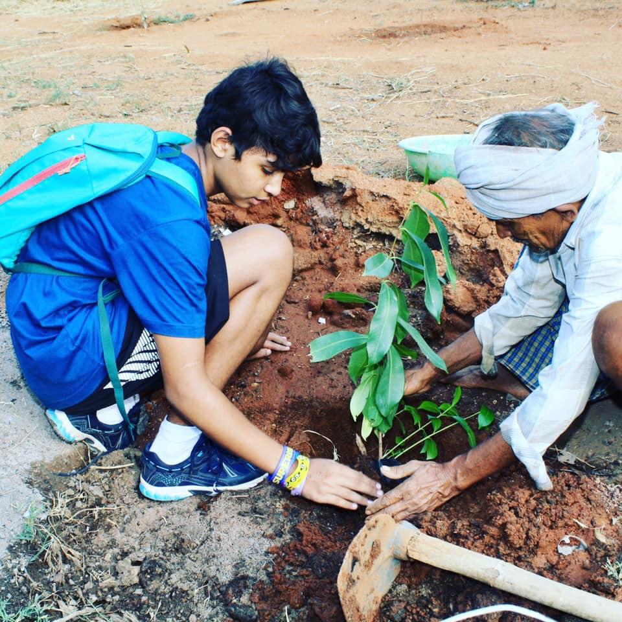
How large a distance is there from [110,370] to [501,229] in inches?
46.1

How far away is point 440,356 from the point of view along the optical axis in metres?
2.18

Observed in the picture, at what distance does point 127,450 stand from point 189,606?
61 cm

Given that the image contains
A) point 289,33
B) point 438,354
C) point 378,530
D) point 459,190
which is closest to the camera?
point 378,530

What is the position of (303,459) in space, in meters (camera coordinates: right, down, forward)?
(-0.02, 0.42, 1.75)

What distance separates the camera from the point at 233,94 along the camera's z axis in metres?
1.73

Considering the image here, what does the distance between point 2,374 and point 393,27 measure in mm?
6789

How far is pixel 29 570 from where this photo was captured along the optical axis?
163cm

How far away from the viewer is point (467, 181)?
162 cm

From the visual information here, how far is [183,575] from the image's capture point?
168 cm

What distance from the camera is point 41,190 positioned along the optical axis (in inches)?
61.2

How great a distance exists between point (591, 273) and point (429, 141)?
2161 mm

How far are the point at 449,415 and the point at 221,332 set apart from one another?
2.60 feet

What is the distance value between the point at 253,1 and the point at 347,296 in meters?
9.52

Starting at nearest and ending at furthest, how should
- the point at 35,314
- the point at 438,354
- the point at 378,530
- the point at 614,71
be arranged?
the point at 378,530, the point at 35,314, the point at 438,354, the point at 614,71

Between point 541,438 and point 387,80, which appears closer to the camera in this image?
point 541,438

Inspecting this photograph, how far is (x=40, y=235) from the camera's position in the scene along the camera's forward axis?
168 cm

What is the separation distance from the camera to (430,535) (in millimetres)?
1634

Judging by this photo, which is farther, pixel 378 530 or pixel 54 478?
pixel 54 478

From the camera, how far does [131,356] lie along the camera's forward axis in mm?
1860

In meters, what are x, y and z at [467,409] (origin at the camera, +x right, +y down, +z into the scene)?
(0.56, 0.35, 2.22)

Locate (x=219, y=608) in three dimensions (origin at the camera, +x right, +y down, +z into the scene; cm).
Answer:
(-24, 77, 160)
